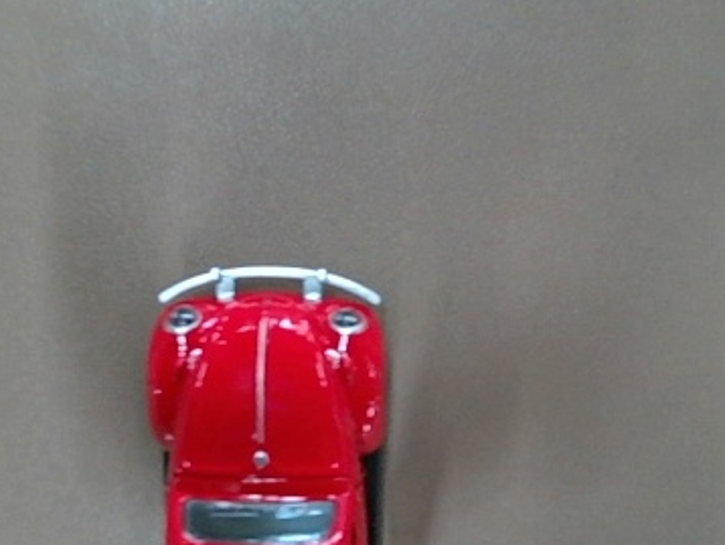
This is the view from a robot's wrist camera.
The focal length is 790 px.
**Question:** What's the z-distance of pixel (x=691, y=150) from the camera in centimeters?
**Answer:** 16.7 centimetres.

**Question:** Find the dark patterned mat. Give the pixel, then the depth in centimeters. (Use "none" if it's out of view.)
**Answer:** none

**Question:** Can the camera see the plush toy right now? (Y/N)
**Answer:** N.

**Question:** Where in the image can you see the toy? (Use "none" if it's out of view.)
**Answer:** (x=262, y=495)

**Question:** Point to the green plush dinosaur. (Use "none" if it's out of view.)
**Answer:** none

